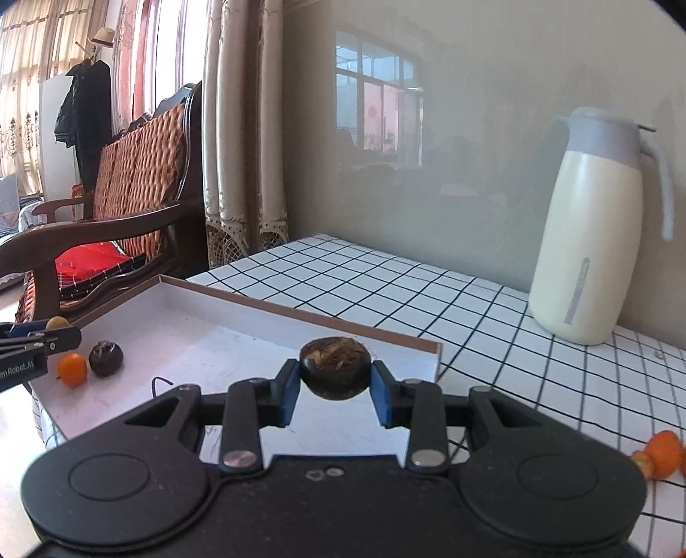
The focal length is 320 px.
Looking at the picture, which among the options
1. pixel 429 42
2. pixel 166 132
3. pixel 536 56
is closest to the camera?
pixel 536 56

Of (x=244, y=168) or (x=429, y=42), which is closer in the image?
(x=429, y=42)

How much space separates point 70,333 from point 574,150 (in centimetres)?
51.6

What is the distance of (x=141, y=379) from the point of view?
25.1cm

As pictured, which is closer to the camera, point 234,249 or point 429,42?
point 429,42

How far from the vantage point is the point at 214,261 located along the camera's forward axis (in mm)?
713

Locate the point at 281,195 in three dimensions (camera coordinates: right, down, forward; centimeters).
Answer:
(-11.4, -20.9, 65.9)

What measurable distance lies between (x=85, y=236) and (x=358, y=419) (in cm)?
64.9

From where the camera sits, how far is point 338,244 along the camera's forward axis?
0.601m

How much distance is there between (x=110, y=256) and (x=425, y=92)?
1.000 m

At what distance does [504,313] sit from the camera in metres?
0.372

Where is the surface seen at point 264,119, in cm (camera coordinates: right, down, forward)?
(-14.3, -35.1, 57.1)

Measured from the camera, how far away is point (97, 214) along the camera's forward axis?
1.491 metres

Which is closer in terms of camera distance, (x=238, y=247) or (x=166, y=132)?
(x=238, y=247)

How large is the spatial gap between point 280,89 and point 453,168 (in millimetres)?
387

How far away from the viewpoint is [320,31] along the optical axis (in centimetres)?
50.5

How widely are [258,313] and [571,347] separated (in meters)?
0.354

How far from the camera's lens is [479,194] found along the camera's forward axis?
441 mm

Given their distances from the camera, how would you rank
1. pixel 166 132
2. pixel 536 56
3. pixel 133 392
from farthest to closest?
pixel 166 132
pixel 536 56
pixel 133 392

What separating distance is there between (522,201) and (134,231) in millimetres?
758

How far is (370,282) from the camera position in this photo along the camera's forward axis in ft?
1.483

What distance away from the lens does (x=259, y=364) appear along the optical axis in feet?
0.928

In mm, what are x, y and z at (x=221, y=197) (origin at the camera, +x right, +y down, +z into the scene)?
(-239, -200, 627)
